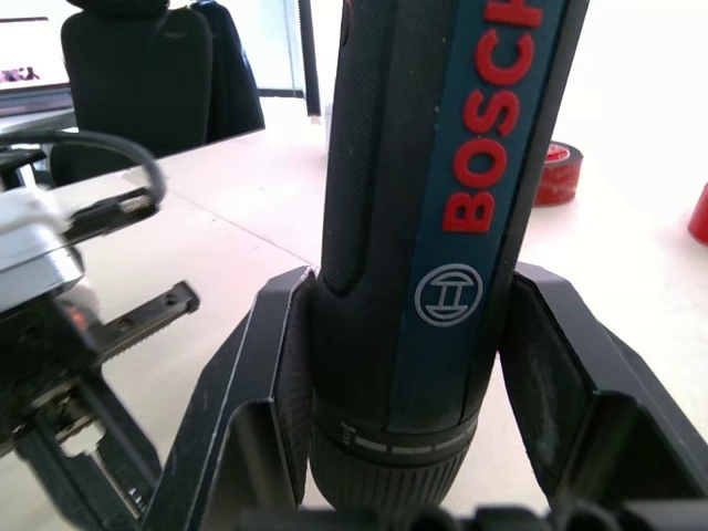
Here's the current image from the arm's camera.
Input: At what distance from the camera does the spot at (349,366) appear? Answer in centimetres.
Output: 8
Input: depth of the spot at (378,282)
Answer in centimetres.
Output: 7
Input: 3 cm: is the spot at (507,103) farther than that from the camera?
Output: Yes.
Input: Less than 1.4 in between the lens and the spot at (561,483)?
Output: No.
